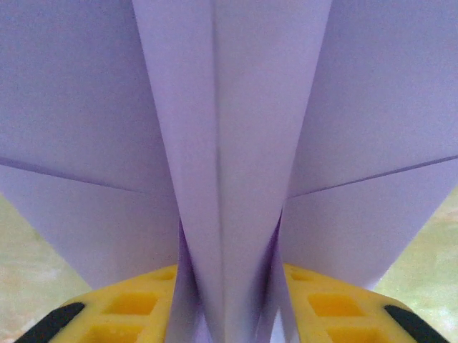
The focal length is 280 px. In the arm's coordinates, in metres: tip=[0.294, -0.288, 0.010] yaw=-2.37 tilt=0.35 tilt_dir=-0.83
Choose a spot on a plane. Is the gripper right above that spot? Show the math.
Plane: at (229, 143)
Going straight down, the gripper lands at: (232, 259)
Error right in the picture: about -0.001 m
Error up in the picture: about 0.040 m
Picture right, in the arm's axes = (cos(yaw), sin(yaw)) = (cos(-2.37), sin(-2.37)) = (-0.717, -0.697)
Picture up, in the arm's axes = (-sin(yaw), cos(yaw)) = (0.697, -0.717)
Move = error right * picture right + error up * picture up = -0.001 * (-0.717, -0.697) + 0.040 * (0.697, -0.717) = (0.029, -0.028) m
Target = tip + move = (0.294, -0.288) + (0.029, -0.028) = (0.323, -0.316) m
Distance to move = sqrt(0.029^2 + (-0.028)^2) = 0.040 m
Lined up (within 0.02 m)? 0.040 >= 0.02, so no
